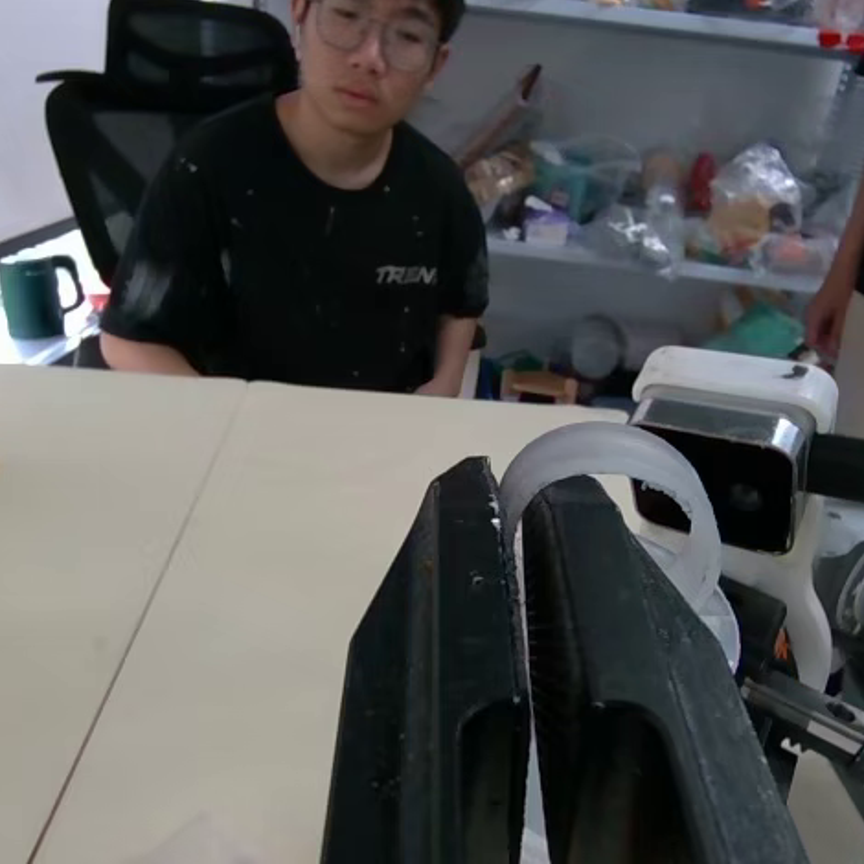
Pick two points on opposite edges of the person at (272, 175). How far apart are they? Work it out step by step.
Real span: about 40.1 cm
Edges: (161, 166), (469, 191)
Span in pixels = sqrt((469 - 161)^2 + (191 - 166)^2) = 309 px
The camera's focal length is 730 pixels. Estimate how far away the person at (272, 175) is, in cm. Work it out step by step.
Distance from the camera = focal length * real span / span in pixels = 730 * 40.1 / 309 = 94.7 cm
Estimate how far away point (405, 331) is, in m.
1.027
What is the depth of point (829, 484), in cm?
16.7
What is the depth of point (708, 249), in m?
1.522
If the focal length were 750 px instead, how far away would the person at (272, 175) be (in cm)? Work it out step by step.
Distance from the camera = focal length * real span / span in pixels = 750 * 40.1 / 309 = 97.3 cm
